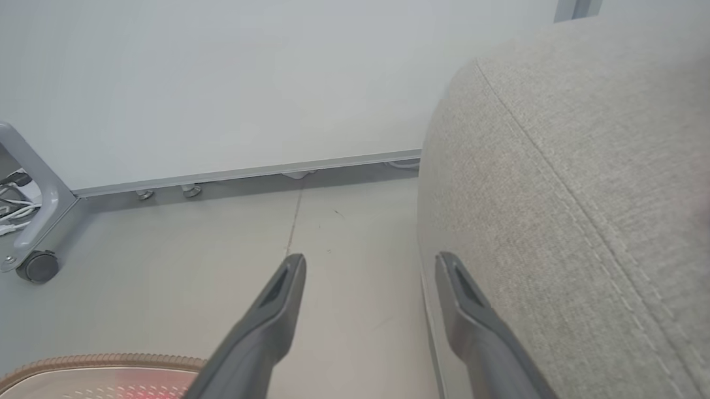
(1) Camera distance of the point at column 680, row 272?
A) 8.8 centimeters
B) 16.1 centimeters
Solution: A) 8.8 centimeters
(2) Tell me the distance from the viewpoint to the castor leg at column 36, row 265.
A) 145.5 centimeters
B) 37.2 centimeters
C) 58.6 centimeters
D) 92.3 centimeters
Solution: C) 58.6 centimeters
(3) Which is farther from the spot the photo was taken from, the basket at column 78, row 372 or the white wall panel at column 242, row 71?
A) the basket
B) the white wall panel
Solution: B) the white wall panel
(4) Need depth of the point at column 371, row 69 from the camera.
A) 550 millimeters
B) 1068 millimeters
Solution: A) 550 millimeters
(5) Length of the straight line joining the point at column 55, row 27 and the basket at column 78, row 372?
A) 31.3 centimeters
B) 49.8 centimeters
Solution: B) 49.8 centimeters
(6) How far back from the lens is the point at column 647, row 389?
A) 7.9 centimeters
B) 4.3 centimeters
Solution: A) 7.9 centimeters
